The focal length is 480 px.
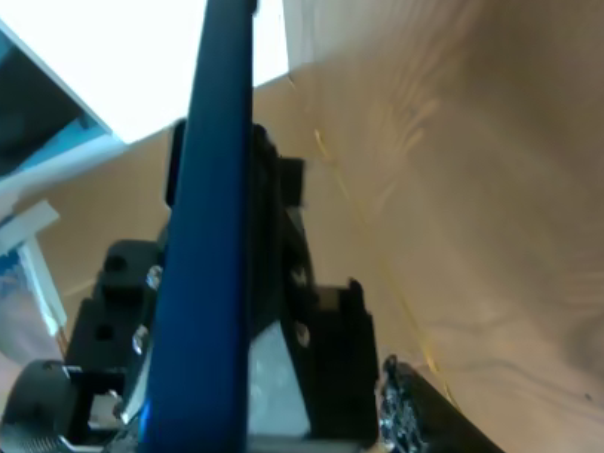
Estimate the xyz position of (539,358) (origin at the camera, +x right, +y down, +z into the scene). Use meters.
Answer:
(0.205, 0.115, 0.425)

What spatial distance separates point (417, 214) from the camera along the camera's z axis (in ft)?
1.859

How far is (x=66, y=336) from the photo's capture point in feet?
2.772

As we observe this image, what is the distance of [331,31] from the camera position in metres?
0.573

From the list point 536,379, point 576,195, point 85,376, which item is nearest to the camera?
point 85,376

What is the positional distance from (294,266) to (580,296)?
25.9 centimetres

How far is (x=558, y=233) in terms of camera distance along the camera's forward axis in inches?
12.33

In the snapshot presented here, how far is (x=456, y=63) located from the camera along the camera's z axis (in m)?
0.339

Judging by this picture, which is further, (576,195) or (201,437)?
(576,195)

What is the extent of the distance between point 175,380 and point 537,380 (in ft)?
1.507

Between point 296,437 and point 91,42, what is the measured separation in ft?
2.228

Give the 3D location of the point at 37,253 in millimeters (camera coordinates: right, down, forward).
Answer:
(-495, 50, 871)

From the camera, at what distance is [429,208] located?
52.0cm

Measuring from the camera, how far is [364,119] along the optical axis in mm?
603

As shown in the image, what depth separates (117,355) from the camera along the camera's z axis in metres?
0.154

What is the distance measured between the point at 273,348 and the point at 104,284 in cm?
8.2

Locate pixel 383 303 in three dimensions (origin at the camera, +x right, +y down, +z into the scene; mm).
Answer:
(145, 139, 871)

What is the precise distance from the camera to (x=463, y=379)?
2.277 ft

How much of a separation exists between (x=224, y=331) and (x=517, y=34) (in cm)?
26.1

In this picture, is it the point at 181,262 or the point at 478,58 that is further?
the point at 478,58

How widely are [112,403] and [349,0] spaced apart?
443 millimetres

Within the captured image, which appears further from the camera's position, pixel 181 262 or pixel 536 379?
pixel 536 379

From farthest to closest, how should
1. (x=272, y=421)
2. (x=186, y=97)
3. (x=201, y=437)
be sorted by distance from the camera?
1. (x=186, y=97)
2. (x=272, y=421)
3. (x=201, y=437)
